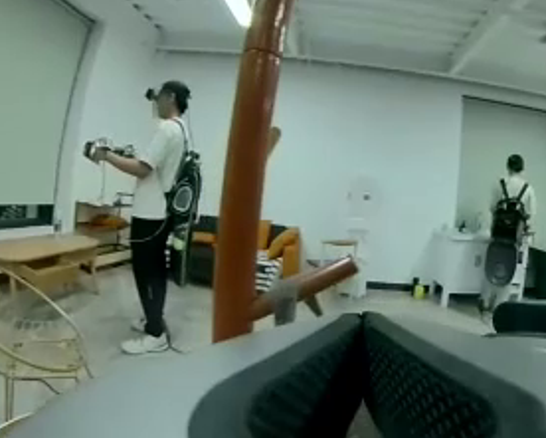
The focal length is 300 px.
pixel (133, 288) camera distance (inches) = 145.4
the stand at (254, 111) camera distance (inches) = 10.5
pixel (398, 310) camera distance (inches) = 132.9
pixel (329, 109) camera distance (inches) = 165.8
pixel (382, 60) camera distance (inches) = 149.5
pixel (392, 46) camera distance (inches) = 144.2
